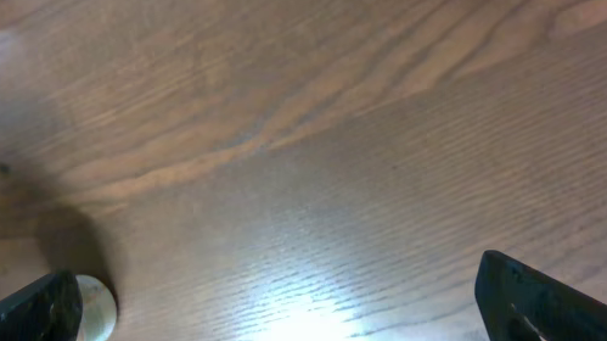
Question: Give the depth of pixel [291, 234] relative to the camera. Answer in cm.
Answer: 32.6cm

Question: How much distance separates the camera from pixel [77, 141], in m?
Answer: 0.353m

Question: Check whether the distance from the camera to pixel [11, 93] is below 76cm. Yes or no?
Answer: Yes

